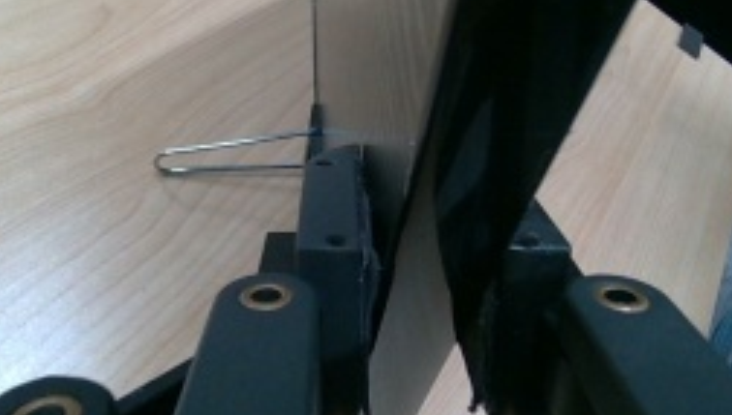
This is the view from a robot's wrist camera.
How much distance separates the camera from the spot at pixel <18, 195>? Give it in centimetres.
~23.9 centimetres
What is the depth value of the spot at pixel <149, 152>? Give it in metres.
~0.273 metres
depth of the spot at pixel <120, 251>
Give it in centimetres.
~24.4 centimetres
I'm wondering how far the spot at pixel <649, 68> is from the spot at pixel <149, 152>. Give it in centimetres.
~39.9 centimetres
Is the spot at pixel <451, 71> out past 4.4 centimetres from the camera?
yes
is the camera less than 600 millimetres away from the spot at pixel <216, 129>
yes
